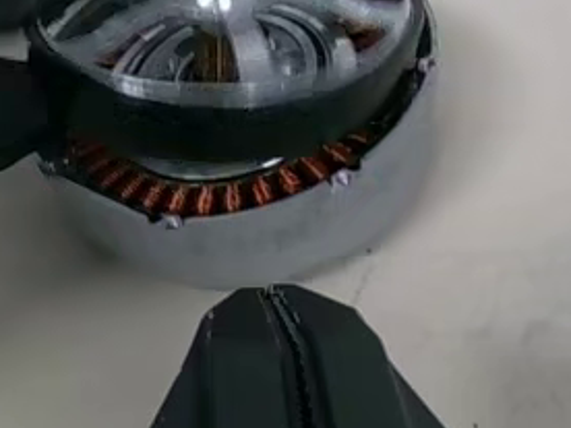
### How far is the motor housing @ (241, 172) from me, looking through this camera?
16.4 cm

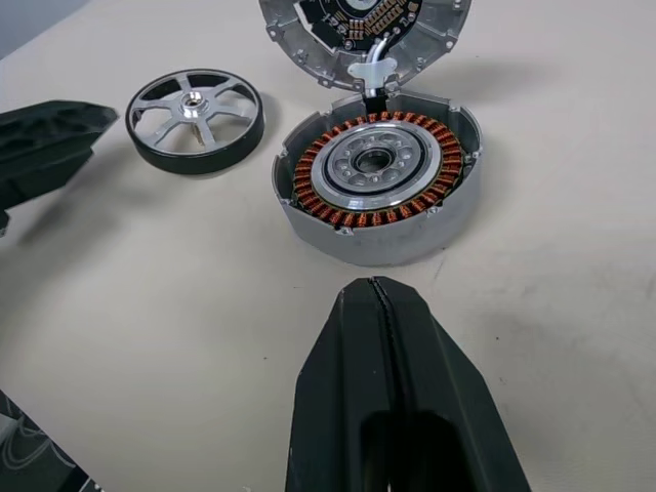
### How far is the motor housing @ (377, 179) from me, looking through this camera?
17.8 cm

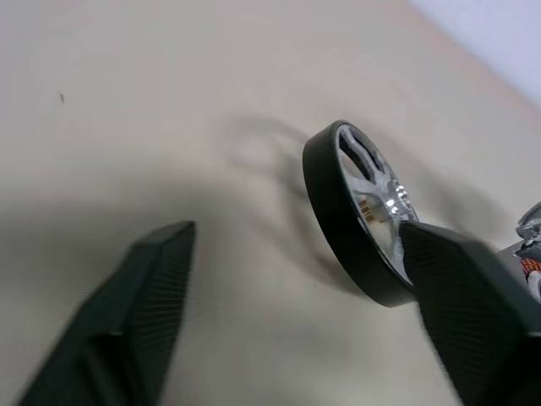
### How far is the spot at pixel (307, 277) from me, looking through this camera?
13.7 cm

